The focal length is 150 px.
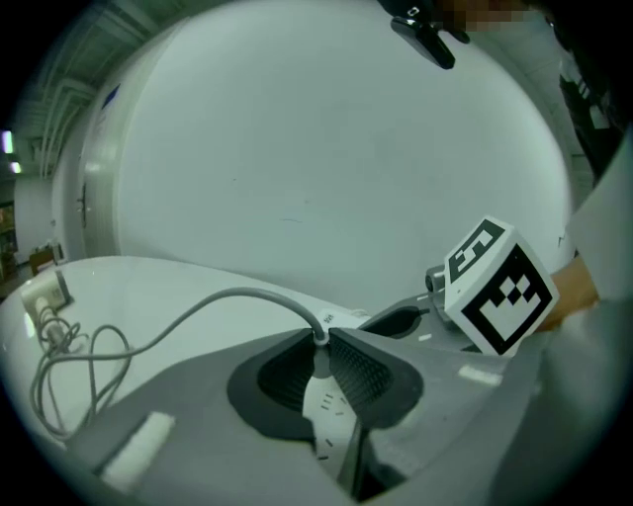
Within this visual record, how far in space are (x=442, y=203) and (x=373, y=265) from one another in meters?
0.272

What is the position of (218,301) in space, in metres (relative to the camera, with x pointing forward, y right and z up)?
(0.254, -0.197, -0.094)

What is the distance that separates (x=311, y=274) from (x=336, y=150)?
314 millimetres

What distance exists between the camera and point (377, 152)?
1.028 ft

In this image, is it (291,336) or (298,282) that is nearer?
(291,336)

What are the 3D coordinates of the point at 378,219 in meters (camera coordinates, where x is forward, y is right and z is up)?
(0.352, 0.148, 0.086)

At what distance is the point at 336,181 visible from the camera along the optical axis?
1.090 ft

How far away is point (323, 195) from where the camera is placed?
0.340m

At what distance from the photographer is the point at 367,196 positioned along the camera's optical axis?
34.0cm

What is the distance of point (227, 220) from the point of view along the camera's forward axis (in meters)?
0.353

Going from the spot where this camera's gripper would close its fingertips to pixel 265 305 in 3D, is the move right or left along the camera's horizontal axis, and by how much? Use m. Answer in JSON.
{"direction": "left", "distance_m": 0.113}

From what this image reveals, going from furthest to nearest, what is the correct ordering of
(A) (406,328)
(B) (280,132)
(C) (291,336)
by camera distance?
1. (B) (280,132)
2. (A) (406,328)
3. (C) (291,336)

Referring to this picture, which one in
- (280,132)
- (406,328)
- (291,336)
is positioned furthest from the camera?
(280,132)

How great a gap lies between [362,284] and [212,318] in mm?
349

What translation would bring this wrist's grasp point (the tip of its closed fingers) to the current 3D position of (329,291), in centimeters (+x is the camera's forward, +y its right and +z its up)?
(28.5, 2.2, -4.6)

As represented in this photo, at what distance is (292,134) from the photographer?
30.4cm

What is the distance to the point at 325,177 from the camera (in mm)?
330

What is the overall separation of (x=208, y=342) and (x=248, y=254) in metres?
0.245

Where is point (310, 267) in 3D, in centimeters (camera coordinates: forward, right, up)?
(38.0, -2.2, -3.4)

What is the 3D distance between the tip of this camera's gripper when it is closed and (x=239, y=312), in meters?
0.207

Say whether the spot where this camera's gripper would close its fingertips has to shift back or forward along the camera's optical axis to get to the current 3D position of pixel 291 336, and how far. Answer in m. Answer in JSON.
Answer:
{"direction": "back", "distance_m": 0.023}

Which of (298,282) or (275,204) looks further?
(298,282)

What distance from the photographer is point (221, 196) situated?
0.337 metres

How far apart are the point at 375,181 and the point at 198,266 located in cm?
54.0

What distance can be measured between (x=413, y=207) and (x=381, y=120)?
24.4 centimetres

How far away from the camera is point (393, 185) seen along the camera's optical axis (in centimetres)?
33.2
